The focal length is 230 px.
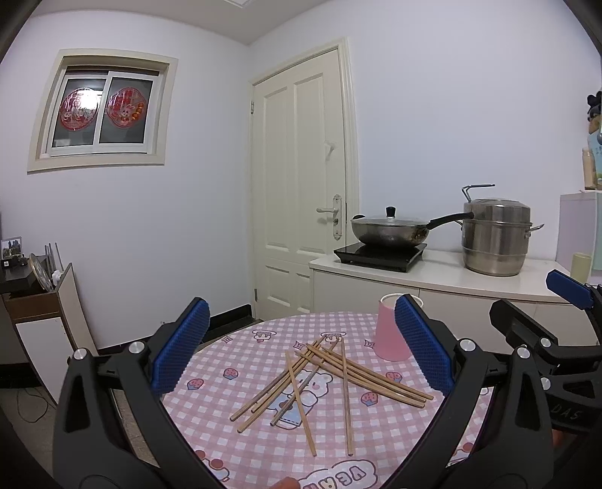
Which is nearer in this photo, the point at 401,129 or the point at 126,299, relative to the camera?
the point at 401,129

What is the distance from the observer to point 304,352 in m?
0.395

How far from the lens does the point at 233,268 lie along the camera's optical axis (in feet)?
5.869

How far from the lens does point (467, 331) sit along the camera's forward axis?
48.4 cm

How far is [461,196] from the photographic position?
2.834 feet

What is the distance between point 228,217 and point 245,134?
69.2 cm

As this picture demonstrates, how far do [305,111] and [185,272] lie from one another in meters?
1.361

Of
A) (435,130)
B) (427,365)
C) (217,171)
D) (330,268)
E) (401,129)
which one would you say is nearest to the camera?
(427,365)

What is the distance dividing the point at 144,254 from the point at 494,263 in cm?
177.1

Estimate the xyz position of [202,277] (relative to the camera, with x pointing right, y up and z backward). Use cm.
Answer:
(-73.8, -33.9, -158.8)

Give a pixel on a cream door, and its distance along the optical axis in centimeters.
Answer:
[305,188], 142.8 centimeters

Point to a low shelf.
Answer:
[37,296]

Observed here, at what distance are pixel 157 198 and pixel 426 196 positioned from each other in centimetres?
157.0

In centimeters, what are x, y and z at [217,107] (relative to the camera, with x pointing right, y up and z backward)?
(-67.0, 97.7, -154.7)

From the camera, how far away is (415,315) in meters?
0.088

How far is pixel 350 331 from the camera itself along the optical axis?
47.2 centimetres

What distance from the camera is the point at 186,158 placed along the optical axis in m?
1.430

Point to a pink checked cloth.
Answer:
(263,444)

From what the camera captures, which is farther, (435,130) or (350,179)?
(350,179)

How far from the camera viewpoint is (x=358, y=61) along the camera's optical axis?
3.520ft
